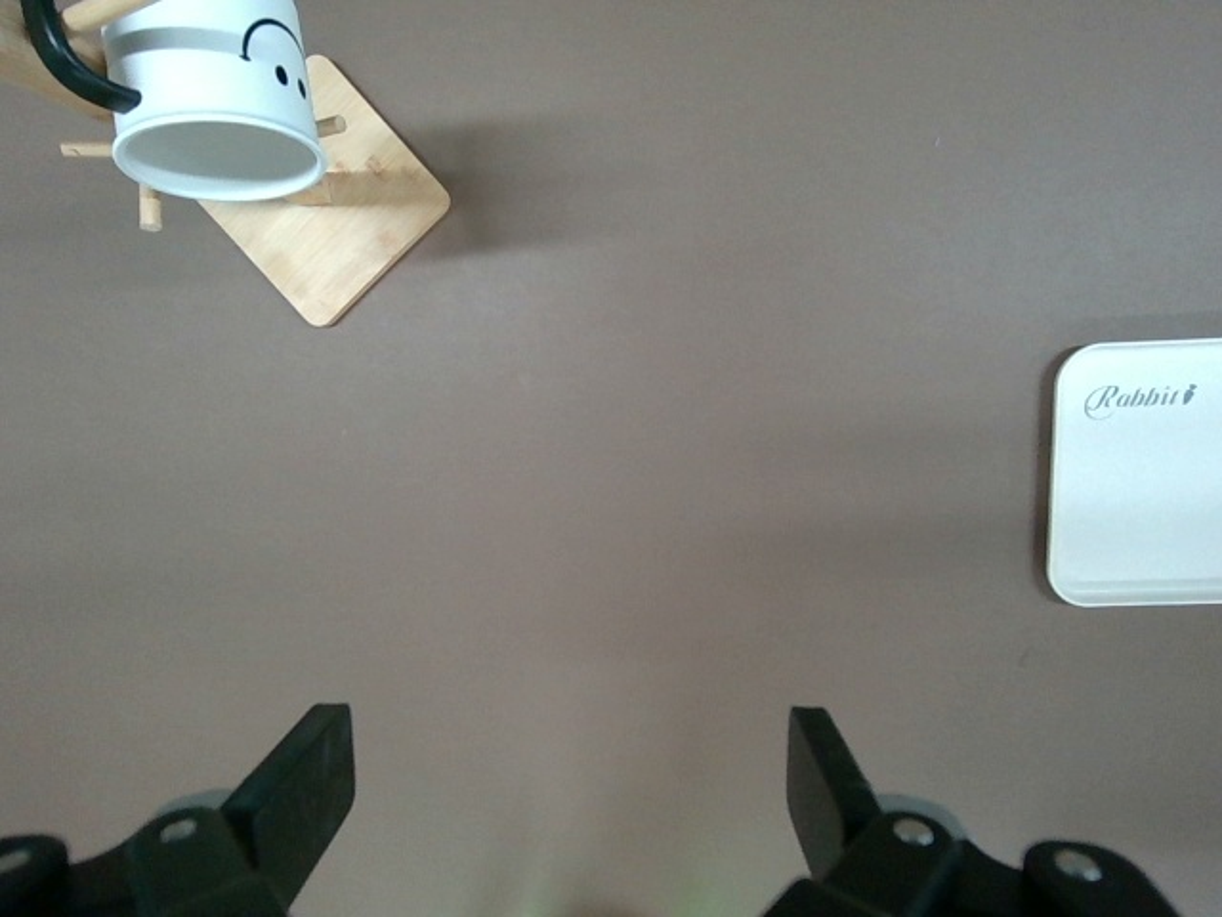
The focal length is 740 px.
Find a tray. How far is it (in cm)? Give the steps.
Pixel: (1135, 474)
Opposite edges: (1133, 342), (1133, 606)
Span in the image = 606 - 342 = 264 px
Real span ≈ 22.2 cm
Distance = focal length * real span / span in the image = 740 * 22.2 / 264 = 62.2 cm
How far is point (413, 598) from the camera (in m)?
0.664
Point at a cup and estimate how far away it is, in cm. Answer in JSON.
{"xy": [216, 98], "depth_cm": 33.0}
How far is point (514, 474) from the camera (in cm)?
64.3
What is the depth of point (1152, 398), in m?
0.602
